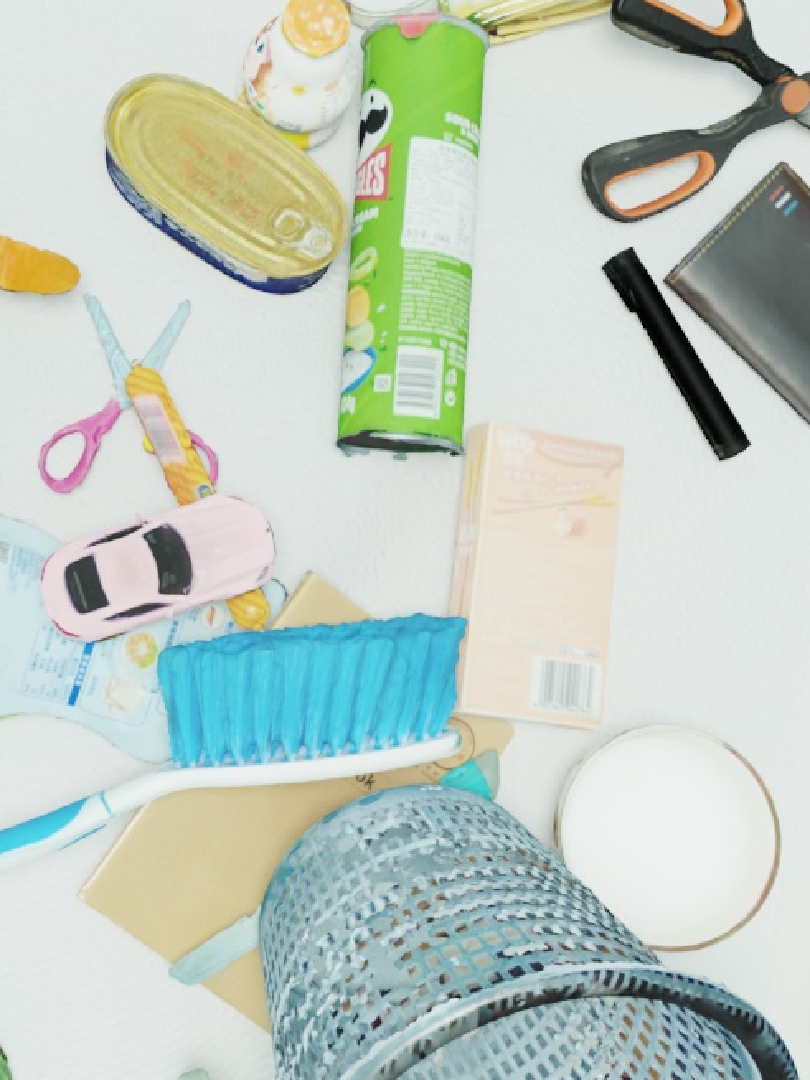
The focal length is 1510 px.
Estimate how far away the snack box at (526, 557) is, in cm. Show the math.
Endpoints: (545, 431), (520, 720)
Actual size ≈ 15.7 cm
Apparent size = sqrt((545 - 520)^2 + (720 - 431)^2) = 290 px
Depth = focal length * actual size / apparent size = 1510 * 15.7 / 290 = 81.7 cm
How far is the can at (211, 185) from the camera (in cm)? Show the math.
Endpoints: (111, 100), (333, 262)
Actual size ≈ 15.2 cm
Apparent size = sqrt((333 - 111)^2 + (262 - 100)^2) = 275 px
Depth = focal length * actual size / apparent size = 1510 * 15.2 / 275 = 83.5 cm
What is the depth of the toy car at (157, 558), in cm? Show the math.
Endpoints: (43, 606), (272, 530)
Actual size ≈ 12.2 cm
Apparent size = sqrt((272 - 43)^2 + (606 - 530)^2) = 241 px
Depth = focal length * actual size / apparent size = 1510 * 12.2 / 241 = 76.4 cm
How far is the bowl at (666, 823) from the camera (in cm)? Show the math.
Endpoints: (553, 838), (781, 838)
Actual size ≈ 11.9 cm
Apparent size = 781 - 553 = 228 px
Depth = focal length * actual size / apparent size = 1510 * 11.9 / 228 = 78.8 cm
